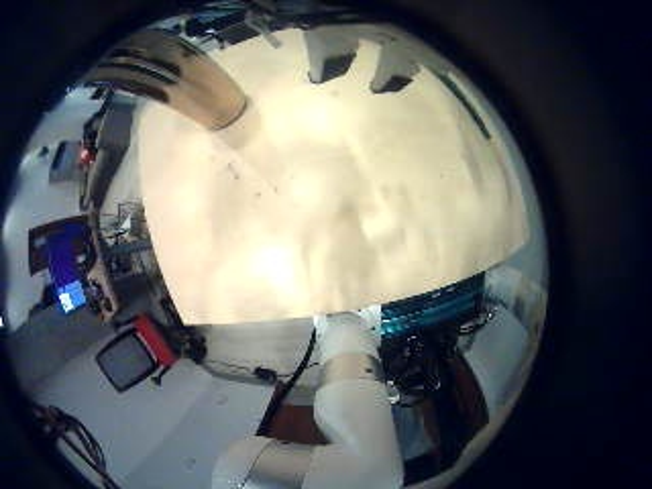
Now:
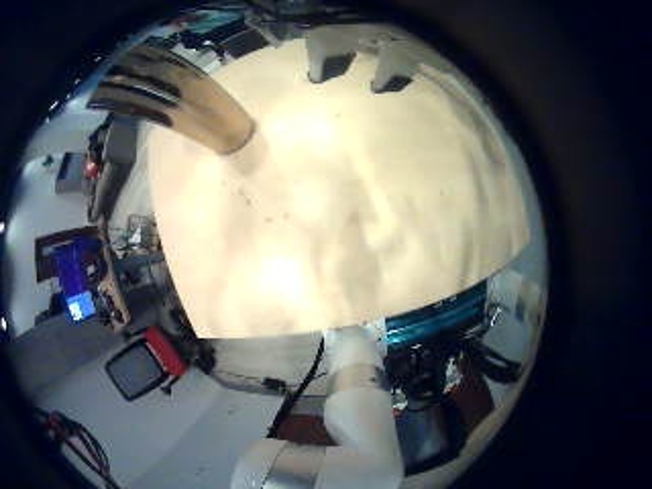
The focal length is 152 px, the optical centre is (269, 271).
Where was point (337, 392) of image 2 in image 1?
[328, 383]
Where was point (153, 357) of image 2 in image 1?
[144, 347]
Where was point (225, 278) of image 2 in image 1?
[212, 260]
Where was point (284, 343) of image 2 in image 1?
[274, 332]
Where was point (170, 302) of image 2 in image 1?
[160, 291]
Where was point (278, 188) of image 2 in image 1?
[270, 165]
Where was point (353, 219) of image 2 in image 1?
[347, 202]
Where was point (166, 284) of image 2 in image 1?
[155, 271]
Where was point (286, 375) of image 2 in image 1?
[277, 366]
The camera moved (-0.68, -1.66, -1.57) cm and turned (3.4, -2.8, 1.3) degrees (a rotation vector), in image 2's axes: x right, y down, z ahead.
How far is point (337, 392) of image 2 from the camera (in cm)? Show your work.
Same point in image 1: (328, 383)
Lens distortion: too large to triangulate
Depth by eye ≈ 15.5 cm
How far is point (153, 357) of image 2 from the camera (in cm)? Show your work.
Same point in image 1: (144, 347)
Lens distortion: too large to triangulate
Depth by eye ≈ 111.9 cm
